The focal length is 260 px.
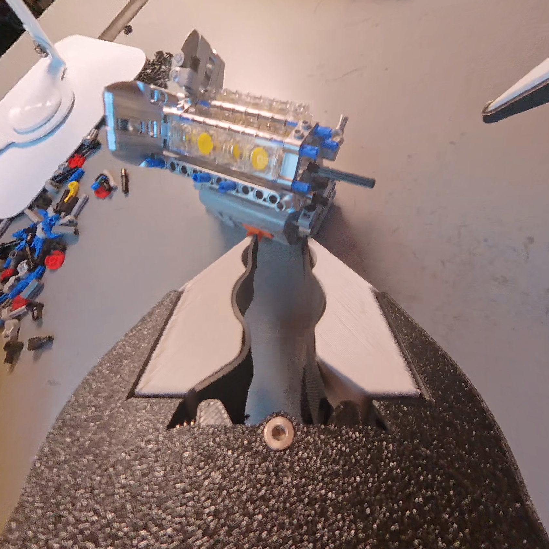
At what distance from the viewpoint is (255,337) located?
16.6cm

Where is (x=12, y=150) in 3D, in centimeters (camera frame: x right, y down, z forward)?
(-27.4, -13.1, 28.1)

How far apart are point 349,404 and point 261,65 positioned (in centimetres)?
28.8

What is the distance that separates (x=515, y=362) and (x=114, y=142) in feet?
0.745

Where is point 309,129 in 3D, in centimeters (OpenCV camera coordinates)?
(1.7, -6.9, 12.2)

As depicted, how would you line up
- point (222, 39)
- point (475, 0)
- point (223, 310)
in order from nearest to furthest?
1. point (223, 310)
2. point (475, 0)
3. point (222, 39)

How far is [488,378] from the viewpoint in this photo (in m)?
0.130

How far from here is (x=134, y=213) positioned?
221mm

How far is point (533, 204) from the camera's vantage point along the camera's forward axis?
0.148 metres

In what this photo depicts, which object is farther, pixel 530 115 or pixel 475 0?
pixel 475 0

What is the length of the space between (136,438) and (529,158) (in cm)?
23.8

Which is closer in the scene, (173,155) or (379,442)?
(379,442)

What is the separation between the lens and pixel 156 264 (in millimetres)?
200

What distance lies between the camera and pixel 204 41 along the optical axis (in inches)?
5.64

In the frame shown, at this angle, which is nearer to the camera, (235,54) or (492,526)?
(492,526)

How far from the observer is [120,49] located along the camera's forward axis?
293mm

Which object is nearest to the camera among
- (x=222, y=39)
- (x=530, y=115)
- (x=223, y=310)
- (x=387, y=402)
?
(x=387, y=402)

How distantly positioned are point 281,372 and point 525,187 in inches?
7.29

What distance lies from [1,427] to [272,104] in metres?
0.275

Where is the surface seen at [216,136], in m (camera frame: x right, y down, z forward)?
(-0.029, -0.069, 0.130)

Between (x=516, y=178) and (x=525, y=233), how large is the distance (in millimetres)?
38

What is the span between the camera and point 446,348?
0.454 feet

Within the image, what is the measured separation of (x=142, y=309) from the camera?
0.630 ft
